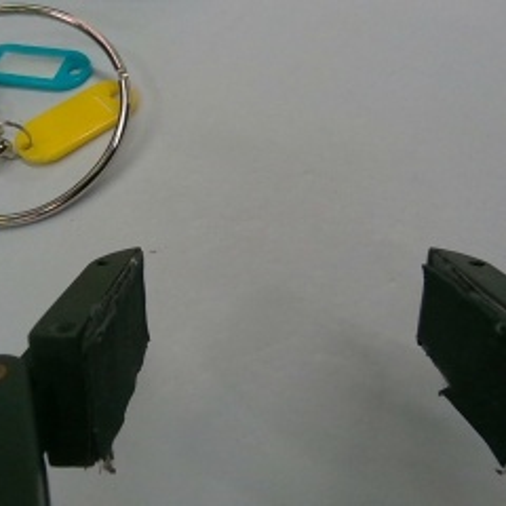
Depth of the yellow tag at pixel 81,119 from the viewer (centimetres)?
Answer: Its depth is about 16.6cm.
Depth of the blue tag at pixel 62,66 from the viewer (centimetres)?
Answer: Its depth is about 18.3cm.
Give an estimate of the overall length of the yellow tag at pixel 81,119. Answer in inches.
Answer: About 1.6in.
